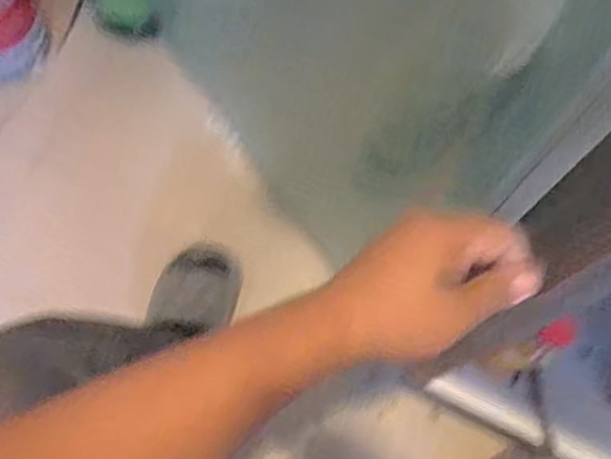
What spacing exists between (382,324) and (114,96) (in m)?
0.804

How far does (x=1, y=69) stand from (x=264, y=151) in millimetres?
448

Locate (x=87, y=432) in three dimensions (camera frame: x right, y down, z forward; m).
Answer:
(-0.113, 0.105, 0.288)

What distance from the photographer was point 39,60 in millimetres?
1030

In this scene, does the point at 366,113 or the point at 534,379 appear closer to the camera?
the point at 534,379

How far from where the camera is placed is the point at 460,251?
0.331m

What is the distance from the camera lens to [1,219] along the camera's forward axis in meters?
1.000

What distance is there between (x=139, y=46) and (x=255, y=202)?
0.298 m

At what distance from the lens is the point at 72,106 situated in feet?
3.274

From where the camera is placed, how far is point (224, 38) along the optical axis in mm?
996

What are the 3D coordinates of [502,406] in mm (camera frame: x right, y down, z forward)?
(237, 214, 682)

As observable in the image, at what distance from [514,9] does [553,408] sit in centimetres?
54.7

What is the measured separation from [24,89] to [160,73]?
0.754ft

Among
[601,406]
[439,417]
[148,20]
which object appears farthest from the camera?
[148,20]

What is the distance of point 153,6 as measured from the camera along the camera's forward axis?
3.109 feet

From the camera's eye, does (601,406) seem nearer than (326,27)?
Yes

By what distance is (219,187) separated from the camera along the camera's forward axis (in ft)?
3.458

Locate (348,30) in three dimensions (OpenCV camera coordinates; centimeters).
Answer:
(6.5, -29.0, 95.6)

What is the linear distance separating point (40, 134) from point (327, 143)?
471mm

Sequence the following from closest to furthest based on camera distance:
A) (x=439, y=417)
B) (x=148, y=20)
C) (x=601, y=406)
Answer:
(x=601, y=406) < (x=439, y=417) < (x=148, y=20)

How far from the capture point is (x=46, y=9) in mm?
1015

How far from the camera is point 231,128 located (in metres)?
1.030

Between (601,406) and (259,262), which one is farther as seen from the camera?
(259,262)
